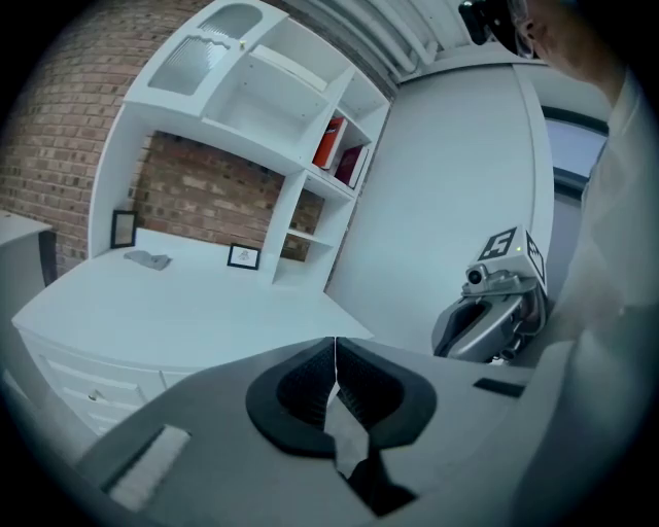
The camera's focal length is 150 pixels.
**Question:** Could you estimate how far the point at [460, 266] is from the camera?
**Answer:** about 61.3 centimetres

**Question:** Could you estimate how far the point at [397, 342] is from the camera?
**Answer:** about 77.7 centimetres

**Question:** Could you estimate how far the point at [373, 277] is from the camera?
**Answer:** about 97.5 centimetres

